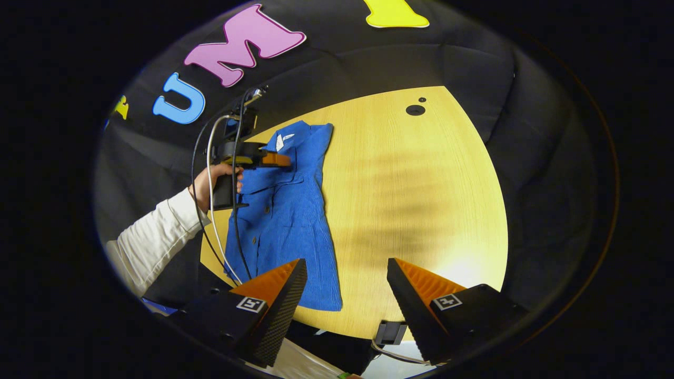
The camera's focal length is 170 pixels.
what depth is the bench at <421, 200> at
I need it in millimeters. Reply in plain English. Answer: Looks like 298 millimetres.
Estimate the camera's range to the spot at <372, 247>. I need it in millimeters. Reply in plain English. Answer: Its depth is about 303 millimetres.
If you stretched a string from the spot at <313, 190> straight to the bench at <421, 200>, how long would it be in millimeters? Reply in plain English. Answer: Roughly 244 millimetres.
